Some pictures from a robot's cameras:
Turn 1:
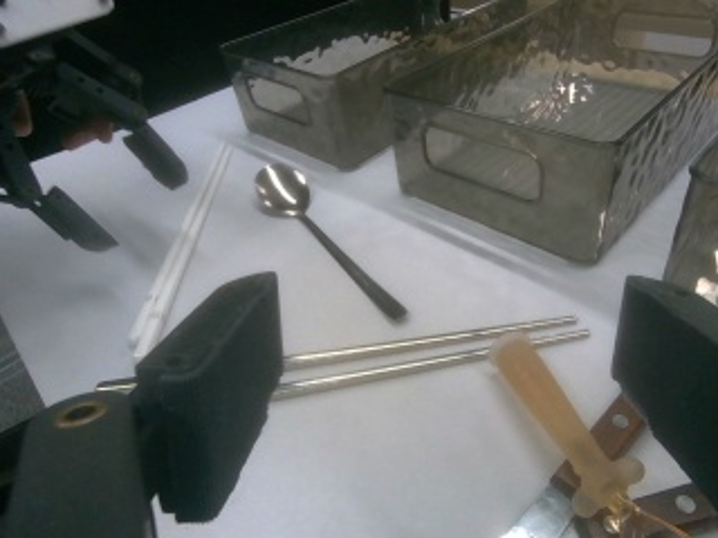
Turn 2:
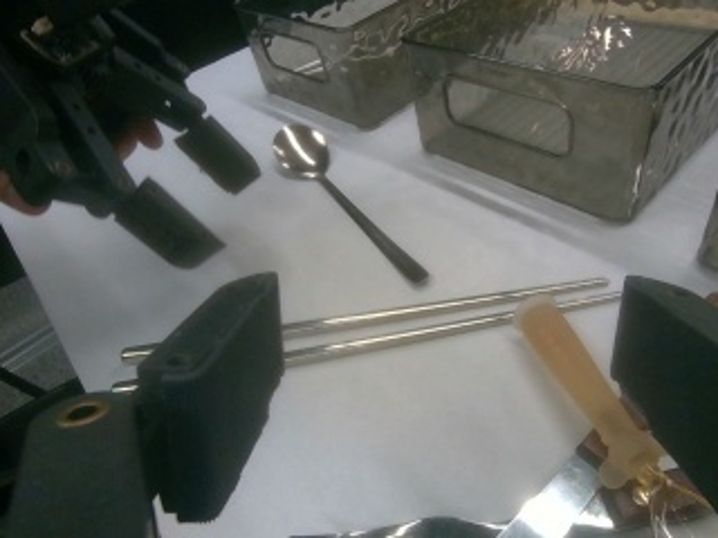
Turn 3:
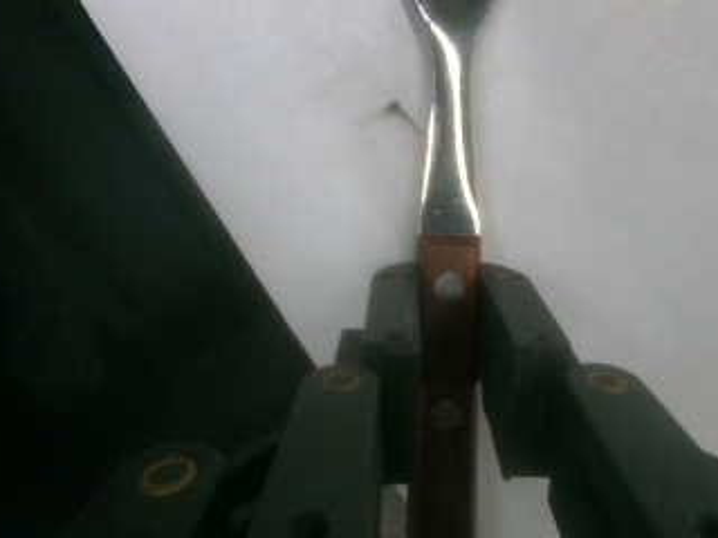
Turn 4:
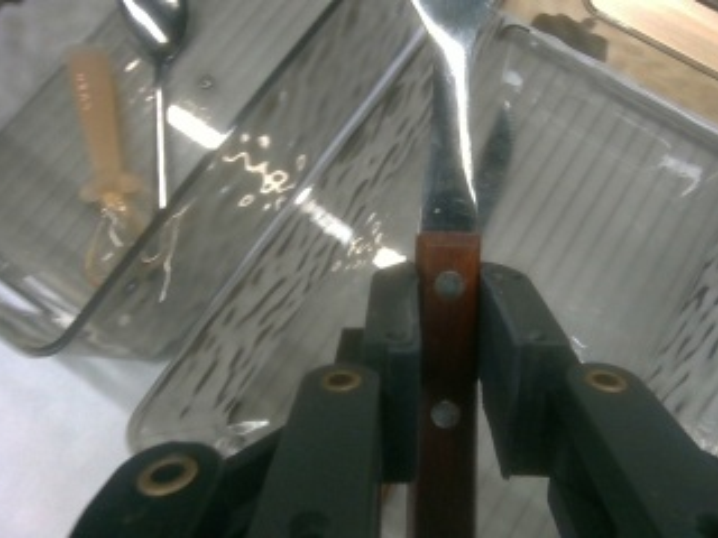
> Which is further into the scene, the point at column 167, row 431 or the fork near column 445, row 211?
The point at column 167, row 431
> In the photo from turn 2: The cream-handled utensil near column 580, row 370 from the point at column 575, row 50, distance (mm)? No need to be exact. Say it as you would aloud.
Three hundred twenty millimetres
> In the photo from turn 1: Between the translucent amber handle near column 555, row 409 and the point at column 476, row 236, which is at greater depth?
The point at column 476, row 236
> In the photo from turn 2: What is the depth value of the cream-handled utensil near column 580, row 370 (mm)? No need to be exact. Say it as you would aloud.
One hundred seventy-five millimetres
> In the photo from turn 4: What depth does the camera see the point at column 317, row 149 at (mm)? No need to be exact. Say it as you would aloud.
Two hundred thirty-eight millimetres
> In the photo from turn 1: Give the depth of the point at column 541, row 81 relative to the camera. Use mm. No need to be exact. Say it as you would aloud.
Four hundred twenty-eight millimetres
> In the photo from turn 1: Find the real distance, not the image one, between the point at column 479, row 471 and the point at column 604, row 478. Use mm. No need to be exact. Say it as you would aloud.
Forty-nine millimetres
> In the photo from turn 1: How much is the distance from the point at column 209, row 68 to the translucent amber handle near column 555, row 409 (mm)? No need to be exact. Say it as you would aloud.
One thousand thirty-five millimetres
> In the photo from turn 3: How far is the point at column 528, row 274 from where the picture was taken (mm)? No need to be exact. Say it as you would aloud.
One hundred seven millimetres
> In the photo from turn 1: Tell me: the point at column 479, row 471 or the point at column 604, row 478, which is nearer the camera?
The point at column 604, row 478
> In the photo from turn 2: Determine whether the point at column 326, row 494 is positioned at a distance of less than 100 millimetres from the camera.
No
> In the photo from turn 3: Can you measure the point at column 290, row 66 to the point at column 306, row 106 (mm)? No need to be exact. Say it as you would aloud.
Nine millimetres
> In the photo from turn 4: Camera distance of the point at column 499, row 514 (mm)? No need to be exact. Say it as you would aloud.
Two hundred millimetres
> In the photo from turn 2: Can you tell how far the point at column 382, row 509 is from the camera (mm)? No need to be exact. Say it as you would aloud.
One hundred seventy-five millimetres
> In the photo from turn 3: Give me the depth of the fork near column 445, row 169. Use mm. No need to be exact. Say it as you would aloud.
Ninety-two millimetres
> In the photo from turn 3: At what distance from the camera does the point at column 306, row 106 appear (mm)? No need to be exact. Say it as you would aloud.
One hundred seven millimetres
